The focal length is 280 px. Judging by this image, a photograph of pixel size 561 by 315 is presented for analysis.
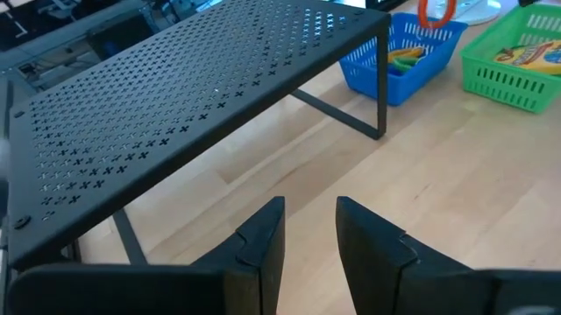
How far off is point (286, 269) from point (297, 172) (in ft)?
0.392

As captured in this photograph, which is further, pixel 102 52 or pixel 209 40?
pixel 102 52

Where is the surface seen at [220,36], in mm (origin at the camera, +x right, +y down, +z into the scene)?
(-66, -130, 296)

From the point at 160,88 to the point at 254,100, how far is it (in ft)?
0.327

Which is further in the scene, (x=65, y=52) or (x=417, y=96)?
(x=65, y=52)

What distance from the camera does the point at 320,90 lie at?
0.454 meters

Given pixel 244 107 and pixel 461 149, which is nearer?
pixel 244 107

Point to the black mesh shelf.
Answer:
(194,79)

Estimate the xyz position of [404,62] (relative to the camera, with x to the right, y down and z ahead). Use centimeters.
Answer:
(17.8, -14.3, 41.3)

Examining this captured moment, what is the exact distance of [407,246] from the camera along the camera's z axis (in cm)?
6.7

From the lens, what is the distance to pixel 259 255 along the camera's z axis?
62 millimetres

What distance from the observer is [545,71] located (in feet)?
1.055

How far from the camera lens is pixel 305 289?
0.846ft

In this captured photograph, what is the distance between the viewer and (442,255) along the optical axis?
0.064 m

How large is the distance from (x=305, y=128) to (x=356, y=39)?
0.178m

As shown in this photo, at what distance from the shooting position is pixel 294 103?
44.6cm

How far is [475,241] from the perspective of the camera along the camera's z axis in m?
0.252

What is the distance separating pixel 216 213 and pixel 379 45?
0.828ft
